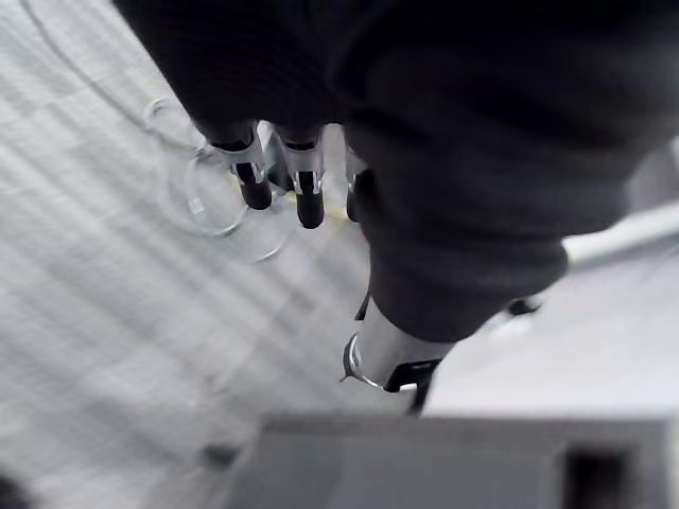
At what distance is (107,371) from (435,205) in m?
0.587

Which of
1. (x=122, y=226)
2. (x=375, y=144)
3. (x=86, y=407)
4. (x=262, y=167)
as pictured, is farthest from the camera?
(x=122, y=226)

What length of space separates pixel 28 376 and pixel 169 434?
0.670ft

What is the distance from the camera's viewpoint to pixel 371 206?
0.087 m

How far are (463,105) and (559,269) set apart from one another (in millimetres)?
58

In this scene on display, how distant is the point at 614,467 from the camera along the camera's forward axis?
0.132 m

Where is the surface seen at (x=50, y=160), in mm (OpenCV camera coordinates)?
(-483, -170, 519)

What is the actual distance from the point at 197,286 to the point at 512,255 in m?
0.615

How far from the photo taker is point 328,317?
0.766 metres

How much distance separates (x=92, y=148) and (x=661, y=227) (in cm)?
108.1

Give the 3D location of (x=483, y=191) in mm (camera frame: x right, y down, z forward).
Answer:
(28, -15, 65)

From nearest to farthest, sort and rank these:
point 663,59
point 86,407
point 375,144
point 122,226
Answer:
point 663,59, point 375,144, point 86,407, point 122,226

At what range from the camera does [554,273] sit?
87 mm

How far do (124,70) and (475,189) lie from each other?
815 millimetres

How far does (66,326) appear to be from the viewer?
0.472 metres

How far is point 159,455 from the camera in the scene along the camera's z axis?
0.489 m

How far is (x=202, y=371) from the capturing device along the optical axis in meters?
0.560

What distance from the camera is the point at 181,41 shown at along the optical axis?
61 millimetres

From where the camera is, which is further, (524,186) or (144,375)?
(144,375)

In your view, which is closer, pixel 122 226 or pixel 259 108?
pixel 259 108

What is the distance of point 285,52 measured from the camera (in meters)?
0.062

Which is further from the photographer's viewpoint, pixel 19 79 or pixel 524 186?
pixel 19 79

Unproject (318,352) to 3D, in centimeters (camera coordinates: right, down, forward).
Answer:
(-6.5, 19.8, 72.4)
